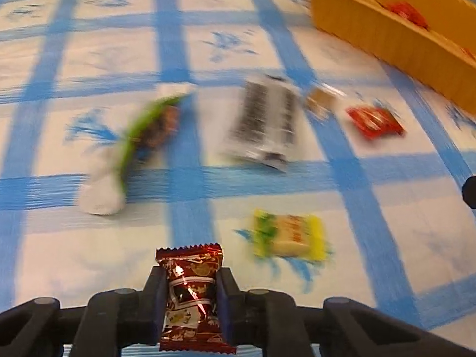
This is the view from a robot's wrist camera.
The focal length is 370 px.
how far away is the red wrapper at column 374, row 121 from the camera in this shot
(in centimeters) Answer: It's about 26.4 cm away.
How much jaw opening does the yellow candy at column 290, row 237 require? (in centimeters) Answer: Maybe 2.5 cm.
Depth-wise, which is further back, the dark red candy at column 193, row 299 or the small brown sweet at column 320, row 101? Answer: The small brown sweet.
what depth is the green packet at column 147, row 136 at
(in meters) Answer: Approximately 0.236 m.
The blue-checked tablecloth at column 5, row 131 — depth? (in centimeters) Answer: Close to 26.8 cm.
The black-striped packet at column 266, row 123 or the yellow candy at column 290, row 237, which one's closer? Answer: The yellow candy is nearer.
